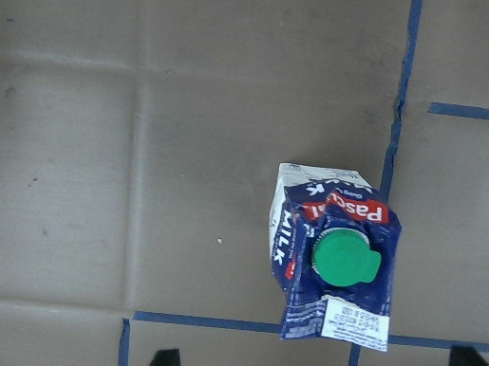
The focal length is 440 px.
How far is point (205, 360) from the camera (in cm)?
45.9
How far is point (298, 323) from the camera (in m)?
0.245
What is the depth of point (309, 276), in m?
0.244
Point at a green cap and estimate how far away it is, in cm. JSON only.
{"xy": [346, 261], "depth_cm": 23.8}
